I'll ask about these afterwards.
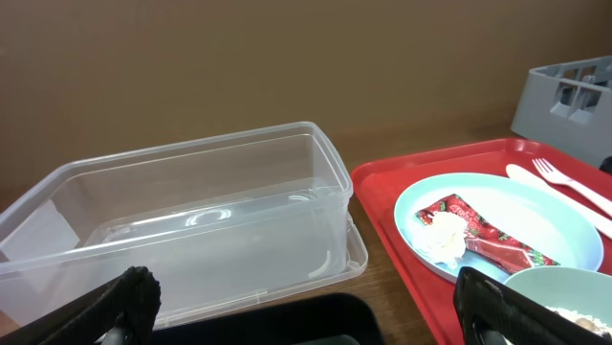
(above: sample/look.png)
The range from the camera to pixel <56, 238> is 330 mm.
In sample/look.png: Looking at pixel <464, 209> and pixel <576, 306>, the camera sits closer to pixel <576, 306>.
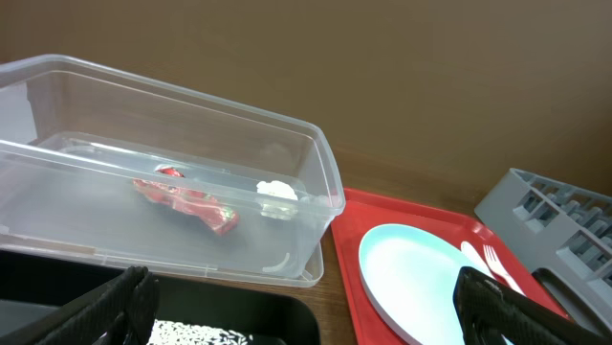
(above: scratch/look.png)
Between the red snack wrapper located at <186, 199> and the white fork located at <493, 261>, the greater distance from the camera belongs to the white fork.
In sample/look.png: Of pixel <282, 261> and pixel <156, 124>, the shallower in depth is pixel <282, 261>.
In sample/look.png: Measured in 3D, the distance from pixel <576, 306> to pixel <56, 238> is 483 mm.
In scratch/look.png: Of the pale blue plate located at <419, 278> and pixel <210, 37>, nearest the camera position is the pale blue plate located at <419, 278>.
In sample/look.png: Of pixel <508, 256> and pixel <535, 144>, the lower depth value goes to pixel <508, 256>.
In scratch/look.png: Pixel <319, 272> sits 327 mm from the camera.
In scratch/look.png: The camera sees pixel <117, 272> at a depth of 214 mm.
